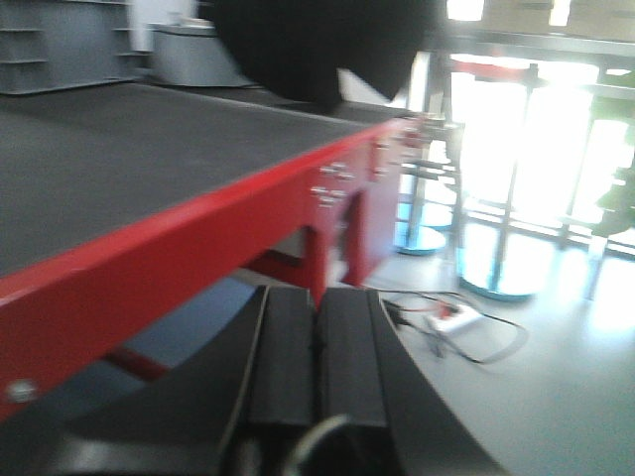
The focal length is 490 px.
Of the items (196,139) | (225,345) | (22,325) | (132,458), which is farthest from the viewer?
(196,139)

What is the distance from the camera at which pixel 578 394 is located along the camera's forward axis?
1.475 metres

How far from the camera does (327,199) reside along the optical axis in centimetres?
74.9

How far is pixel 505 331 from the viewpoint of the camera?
1.768m

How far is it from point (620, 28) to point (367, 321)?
1.812m

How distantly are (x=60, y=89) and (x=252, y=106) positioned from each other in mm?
461

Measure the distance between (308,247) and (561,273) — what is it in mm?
1835

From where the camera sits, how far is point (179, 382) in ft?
0.264

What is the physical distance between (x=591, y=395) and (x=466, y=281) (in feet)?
2.138

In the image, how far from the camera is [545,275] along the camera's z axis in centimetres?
217.8

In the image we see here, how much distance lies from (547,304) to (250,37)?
1.532m

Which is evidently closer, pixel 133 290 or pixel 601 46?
pixel 133 290

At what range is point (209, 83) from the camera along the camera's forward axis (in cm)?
139.0

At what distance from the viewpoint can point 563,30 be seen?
5.275 feet

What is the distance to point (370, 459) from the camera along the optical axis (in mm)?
73

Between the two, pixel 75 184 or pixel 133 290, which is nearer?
pixel 133 290

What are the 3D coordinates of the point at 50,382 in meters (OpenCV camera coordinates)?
(-0.205, 0.133, 0.393)

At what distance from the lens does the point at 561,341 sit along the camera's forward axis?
1.718 metres

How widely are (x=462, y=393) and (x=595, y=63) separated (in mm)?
1122

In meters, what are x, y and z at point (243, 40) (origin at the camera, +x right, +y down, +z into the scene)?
(-0.155, -0.425, 1.191)

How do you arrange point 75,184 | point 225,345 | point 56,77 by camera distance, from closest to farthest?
point 225,345
point 75,184
point 56,77

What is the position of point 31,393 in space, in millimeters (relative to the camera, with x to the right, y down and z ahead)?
(-210, 135, 376)

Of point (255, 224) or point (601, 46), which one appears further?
point (601, 46)
